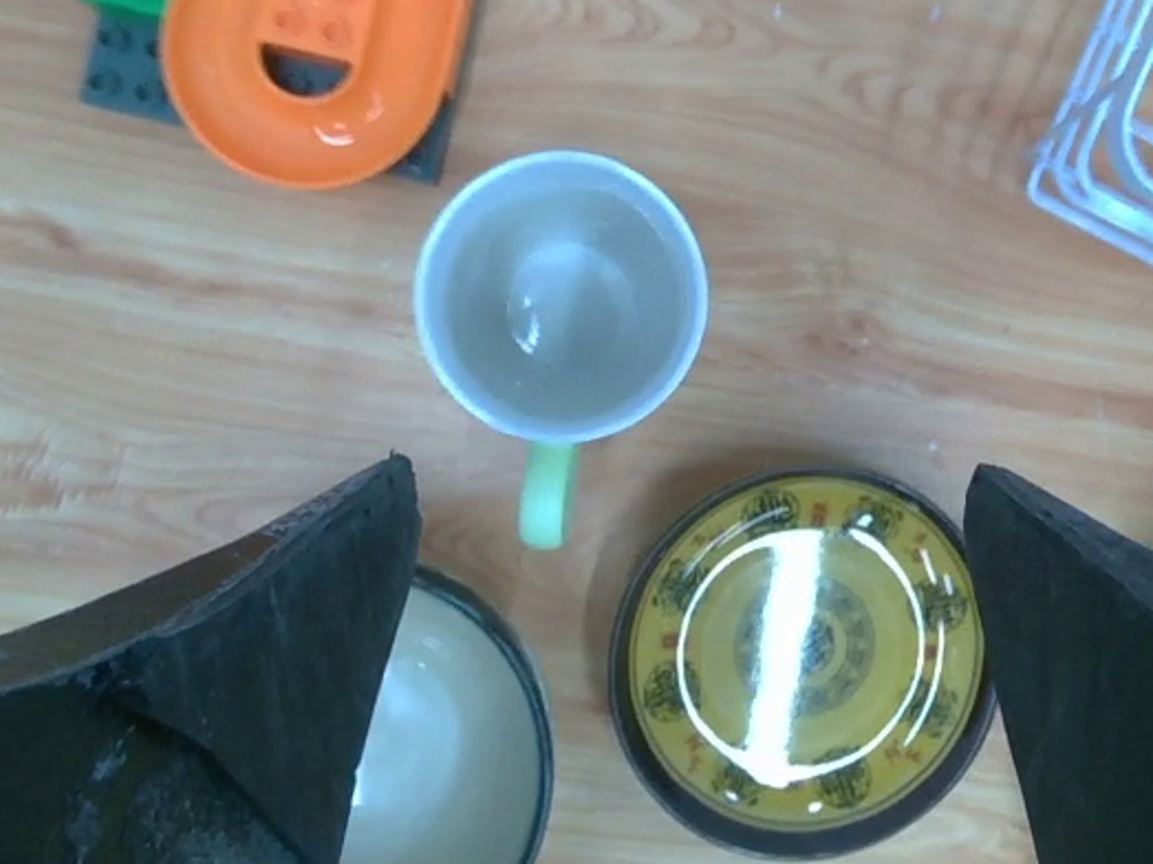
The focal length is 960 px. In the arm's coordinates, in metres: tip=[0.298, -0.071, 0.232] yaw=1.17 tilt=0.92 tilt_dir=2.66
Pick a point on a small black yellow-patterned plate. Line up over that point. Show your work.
Small black yellow-patterned plate: at (803, 706)
Where the gripper would land: (630, 432)
Offset right in the picture ≈ 0.069 m
Offset up in the picture ≈ -0.106 m
Picture right, in the arm's axes = (cos(yaw), sin(yaw)) = (cos(1.17), sin(1.17)) = (0.390, 0.921)
Picture up, in the arm's axes = (-sin(yaw), cos(yaw)) = (-0.921, 0.390)
Move = offset right × picture right + offset up × picture up = 0.069 × (0.390, 0.921) + (-0.106) × (-0.921, 0.390) = (0.125, 0.022) m
New position = tip + move = (0.298, -0.071) + (0.125, 0.022) = (0.423, -0.049) m
Distance to move = √(0.125² + 0.022²) = 0.127 m
Lined up to begin with (within 0.02 m)? 0.127 ≥ 0.02, so no
